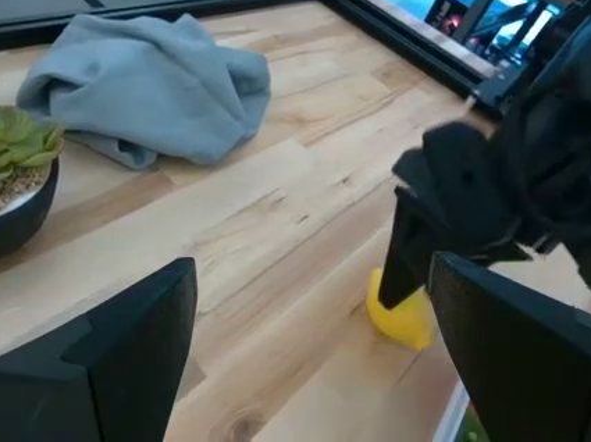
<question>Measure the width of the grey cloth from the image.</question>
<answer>0.199m</answer>
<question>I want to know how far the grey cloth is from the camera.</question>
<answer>0.368m</answer>
